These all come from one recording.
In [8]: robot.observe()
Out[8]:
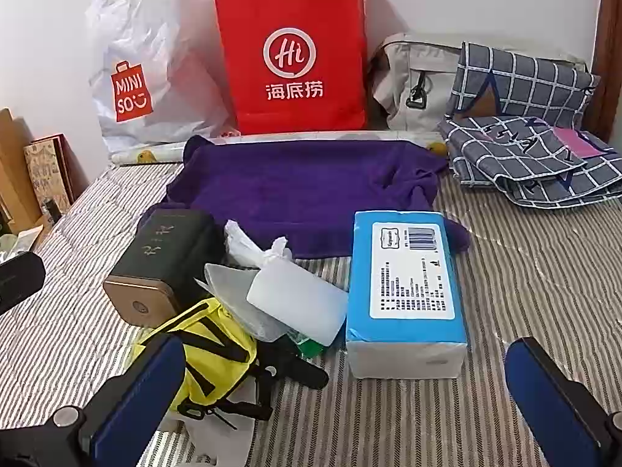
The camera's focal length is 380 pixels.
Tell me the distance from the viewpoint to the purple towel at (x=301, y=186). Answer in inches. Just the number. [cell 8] 20.7
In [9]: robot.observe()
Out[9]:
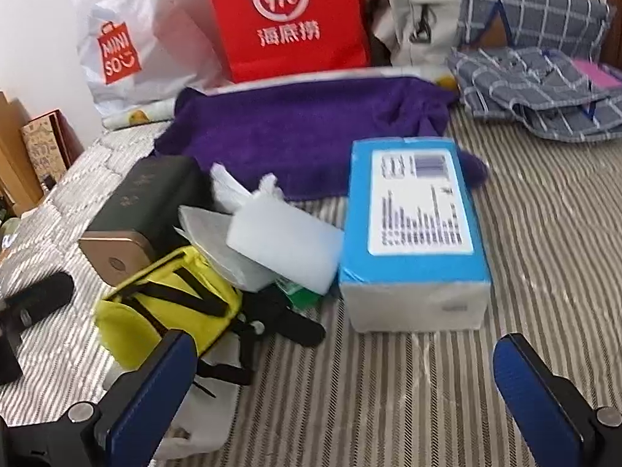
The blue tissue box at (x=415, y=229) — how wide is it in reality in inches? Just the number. 3.5
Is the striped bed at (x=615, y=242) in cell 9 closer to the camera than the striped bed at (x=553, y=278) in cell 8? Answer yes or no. yes
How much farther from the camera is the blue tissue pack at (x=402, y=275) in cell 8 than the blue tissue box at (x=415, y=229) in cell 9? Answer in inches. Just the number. 2.7
